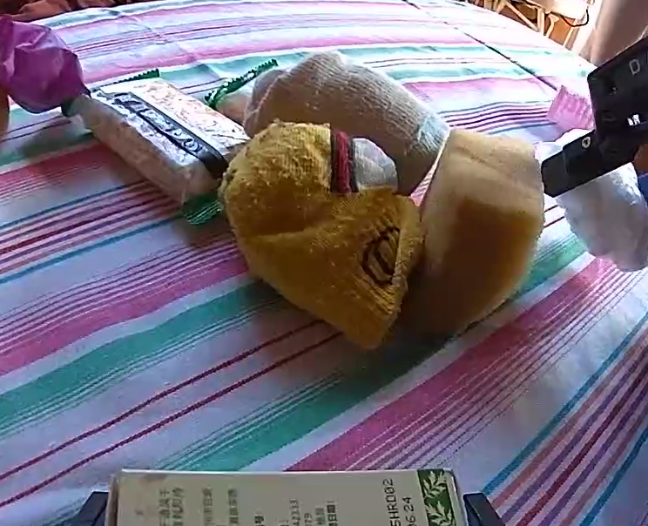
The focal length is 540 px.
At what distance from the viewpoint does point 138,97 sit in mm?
237

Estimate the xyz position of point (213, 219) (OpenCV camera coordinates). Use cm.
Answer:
(-4.3, -1.8, 21.0)

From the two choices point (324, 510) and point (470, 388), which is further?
point (470, 388)

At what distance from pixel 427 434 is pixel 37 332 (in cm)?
12.7

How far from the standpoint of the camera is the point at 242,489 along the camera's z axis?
0.090 metres

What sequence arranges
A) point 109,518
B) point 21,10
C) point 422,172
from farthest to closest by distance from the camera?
point 21,10 → point 422,172 → point 109,518

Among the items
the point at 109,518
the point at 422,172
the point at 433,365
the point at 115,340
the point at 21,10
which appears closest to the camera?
the point at 109,518

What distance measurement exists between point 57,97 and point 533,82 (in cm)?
42.2

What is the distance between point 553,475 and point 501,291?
0.064 metres

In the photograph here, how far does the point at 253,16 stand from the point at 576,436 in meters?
0.395

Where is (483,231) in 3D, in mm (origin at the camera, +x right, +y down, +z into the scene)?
(50, -11, 163)

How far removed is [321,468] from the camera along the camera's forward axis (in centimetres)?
13.9

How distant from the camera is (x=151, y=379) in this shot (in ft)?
0.488

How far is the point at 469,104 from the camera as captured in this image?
0.374 metres

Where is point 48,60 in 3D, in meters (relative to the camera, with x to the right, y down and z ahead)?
(-0.122, -0.098, 0.209)

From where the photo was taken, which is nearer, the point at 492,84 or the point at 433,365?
the point at 433,365

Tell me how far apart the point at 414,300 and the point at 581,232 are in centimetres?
11.0

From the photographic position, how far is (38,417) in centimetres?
13.0

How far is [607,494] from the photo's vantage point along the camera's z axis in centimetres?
15.1

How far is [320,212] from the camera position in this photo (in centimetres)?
16.8

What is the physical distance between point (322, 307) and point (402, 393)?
3.8 cm

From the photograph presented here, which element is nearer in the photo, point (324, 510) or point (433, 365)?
point (324, 510)

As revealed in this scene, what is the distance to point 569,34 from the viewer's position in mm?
1857
